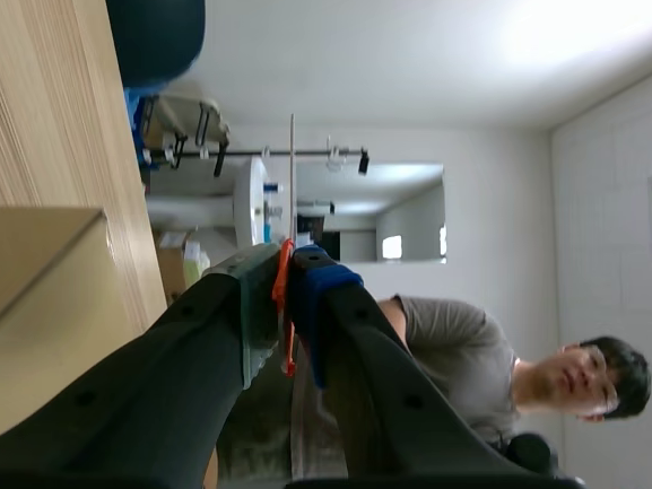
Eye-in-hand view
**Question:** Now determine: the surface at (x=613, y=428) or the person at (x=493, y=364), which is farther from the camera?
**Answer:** The surface at (x=613, y=428), it's more distant.

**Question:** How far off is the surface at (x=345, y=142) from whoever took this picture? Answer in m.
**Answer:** Estimated at 2.525 m.

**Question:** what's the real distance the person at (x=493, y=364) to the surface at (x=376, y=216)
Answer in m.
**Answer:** roughly 2.134 m

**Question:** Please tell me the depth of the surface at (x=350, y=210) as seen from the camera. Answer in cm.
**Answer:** It's 317.6 cm away.

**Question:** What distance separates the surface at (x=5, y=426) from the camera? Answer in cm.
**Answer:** Roughly 10.7 cm from the viewpoint.

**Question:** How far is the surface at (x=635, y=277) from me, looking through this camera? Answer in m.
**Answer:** It's 1.940 m away.

